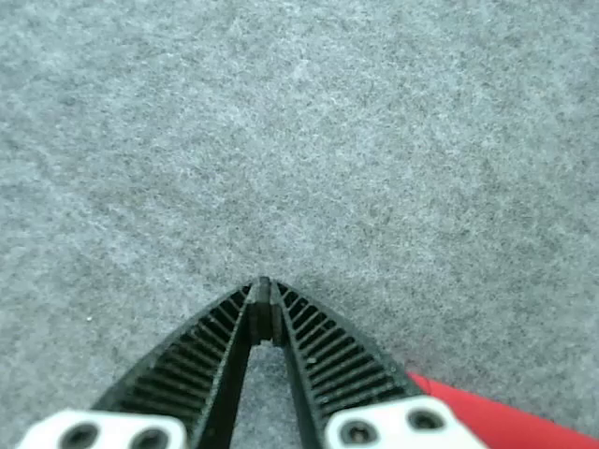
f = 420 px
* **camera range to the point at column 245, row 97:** 15.5 centimetres.
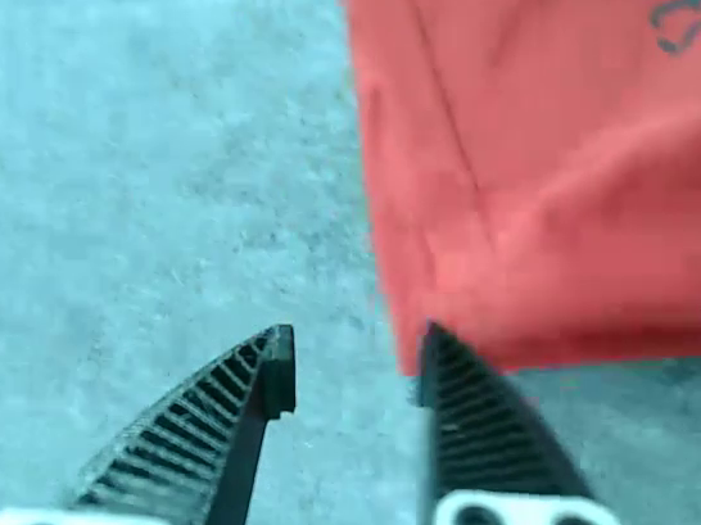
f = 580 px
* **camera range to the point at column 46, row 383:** 23.7 centimetres.
